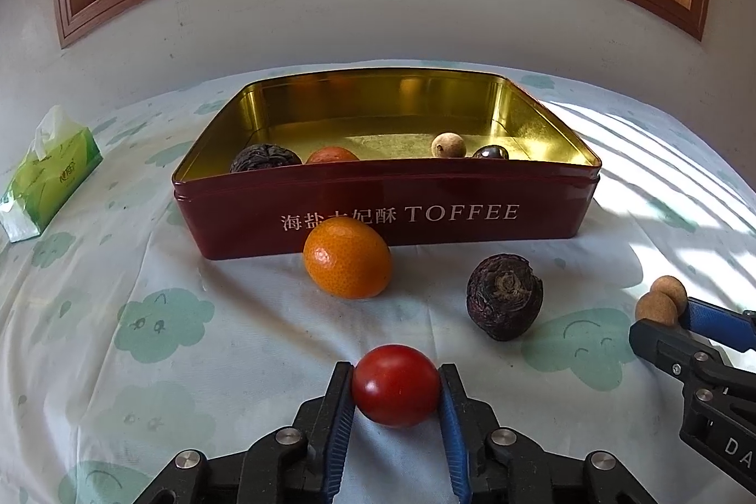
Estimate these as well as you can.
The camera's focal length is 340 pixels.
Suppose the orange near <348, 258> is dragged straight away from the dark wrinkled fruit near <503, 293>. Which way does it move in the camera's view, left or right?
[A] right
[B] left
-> [B]
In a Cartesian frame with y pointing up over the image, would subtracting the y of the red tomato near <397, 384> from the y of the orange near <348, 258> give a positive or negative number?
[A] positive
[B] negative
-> [A]
